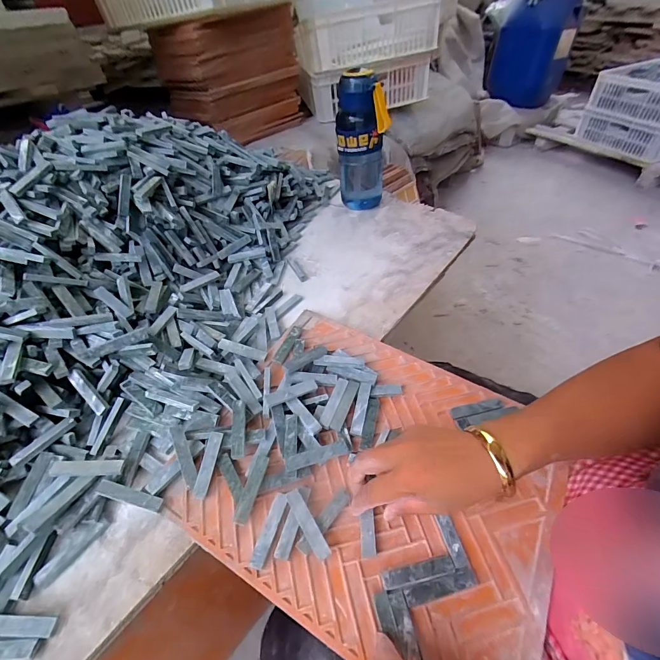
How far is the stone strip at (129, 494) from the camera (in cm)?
32.9
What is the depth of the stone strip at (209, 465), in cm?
35.4
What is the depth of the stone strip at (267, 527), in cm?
32.4
